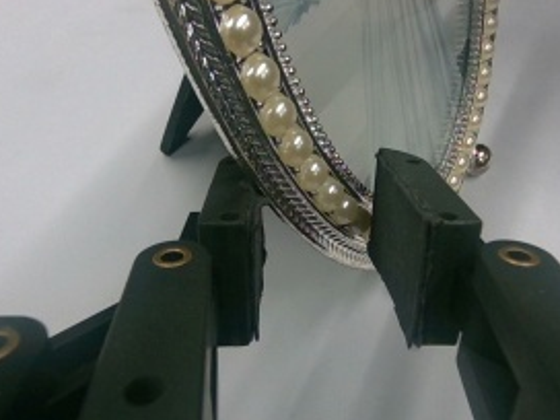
distance from camera to the spot at pixel (19, 19) - 25 cm
dist the spot at pixel (157, 217) to the spot at pixel (62, 266) - 4 cm
the spot at pixel (25, 108) distance from viewpoint - 21 cm
farther from camera (the spot at pixel (377, 408) vs the spot at pixel (157, 217)) - the spot at pixel (157, 217)
